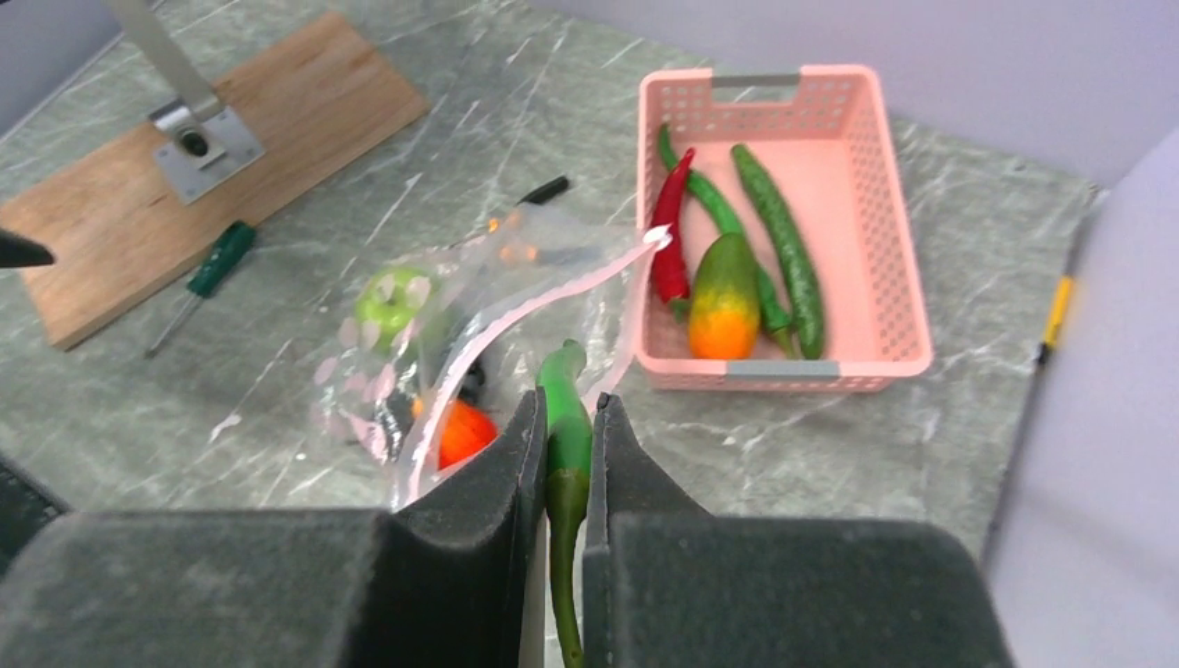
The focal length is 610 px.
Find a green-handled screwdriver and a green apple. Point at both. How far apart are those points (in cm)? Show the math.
Green-handled screwdriver: at (231, 247), depth: about 59.4 cm
Green apple: at (395, 295), depth: about 47.8 cm
Difference in the image plane: about 21.1 cm
Depth difference = 59.4 - 47.8 = 11.6 cm
Straight-line distance = sqrt(difference in the image plane^2 + depth difference^2) = sqrt(21.1^2 + 11.6^2) = 24.1 cm
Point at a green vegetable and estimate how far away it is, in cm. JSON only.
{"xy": [759, 187], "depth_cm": 55.8}
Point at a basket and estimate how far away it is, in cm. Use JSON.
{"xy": [816, 135], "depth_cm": 60.1}
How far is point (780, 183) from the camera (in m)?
0.589
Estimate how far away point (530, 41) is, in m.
0.708
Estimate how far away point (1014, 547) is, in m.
0.427
